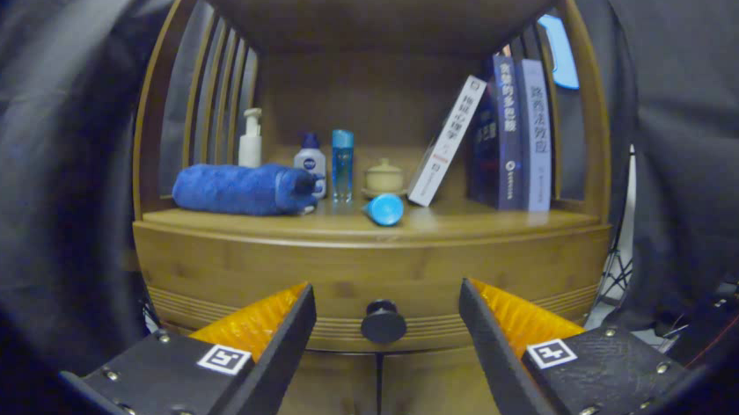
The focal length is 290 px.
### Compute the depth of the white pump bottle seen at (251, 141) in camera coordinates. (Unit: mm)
About 490 mm

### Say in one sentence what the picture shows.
A two-jawed gripper faces the dark-knobbed drawer of a wooden cabinet whose open shelf holds bottles, books, a small lidded pot and a blue rolled item.

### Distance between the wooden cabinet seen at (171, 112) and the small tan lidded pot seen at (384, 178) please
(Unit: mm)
About 588 mm

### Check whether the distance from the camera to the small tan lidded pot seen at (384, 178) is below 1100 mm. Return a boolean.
True

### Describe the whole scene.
A wooden cabinet with an open shelf holds a fuzzy blue rolled item, several bottles, a small tan lidded pot, a bright blue object and a few books with Chinese writing on their spines. Below the shelf is a drawer with a dark round knob, and dark fabric surrounds the cabinet. The two jaws of a gripper, with orange inner parts and black-and-white square markers, reach in from the bottom of the view.

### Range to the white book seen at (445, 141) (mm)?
About 428 mm

